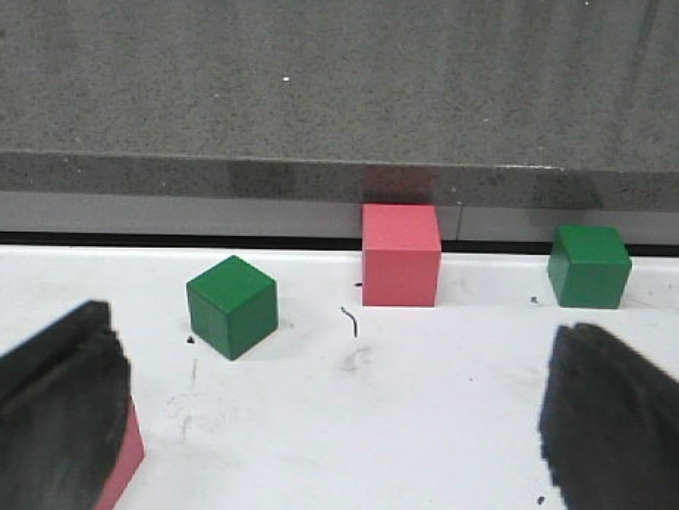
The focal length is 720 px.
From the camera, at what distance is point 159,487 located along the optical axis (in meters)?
0.461

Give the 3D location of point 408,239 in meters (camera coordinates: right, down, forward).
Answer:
(0.054, -0.012, 0.558)

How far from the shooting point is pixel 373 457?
0.479m

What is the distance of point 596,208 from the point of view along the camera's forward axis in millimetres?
609

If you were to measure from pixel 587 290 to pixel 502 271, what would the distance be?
0.075 m

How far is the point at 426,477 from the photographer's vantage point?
18.42 inches

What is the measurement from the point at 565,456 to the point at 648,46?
2.593 feet

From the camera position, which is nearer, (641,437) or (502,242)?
(641,437)

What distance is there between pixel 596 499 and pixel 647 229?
1.904ft

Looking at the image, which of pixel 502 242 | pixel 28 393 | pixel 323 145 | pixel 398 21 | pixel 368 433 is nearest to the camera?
pixel 28 393

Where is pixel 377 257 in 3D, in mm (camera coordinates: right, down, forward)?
(29, 2, 553)

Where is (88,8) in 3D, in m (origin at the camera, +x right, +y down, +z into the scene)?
(-0.294, -0.290, 0.833)

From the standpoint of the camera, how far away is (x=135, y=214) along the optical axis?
2.062 ft

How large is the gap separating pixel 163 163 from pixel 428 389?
0.909 ft

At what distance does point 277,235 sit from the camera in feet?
2.102

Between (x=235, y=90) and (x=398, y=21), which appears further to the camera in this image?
(x=398, y=21)

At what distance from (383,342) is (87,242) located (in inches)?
11.19

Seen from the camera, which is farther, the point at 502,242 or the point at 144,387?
the point at 502,242

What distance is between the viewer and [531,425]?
1.641 ft

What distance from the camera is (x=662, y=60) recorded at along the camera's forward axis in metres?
0.754

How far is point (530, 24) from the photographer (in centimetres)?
82.8

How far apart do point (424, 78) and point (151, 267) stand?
12.60 inches

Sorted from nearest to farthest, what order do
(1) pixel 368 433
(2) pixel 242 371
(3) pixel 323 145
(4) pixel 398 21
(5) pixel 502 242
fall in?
(1) pixel 368 433, (2) pixel 242 371, (3) pixel 323 145, (5) pixel 502 242, (4) pixel 398 21
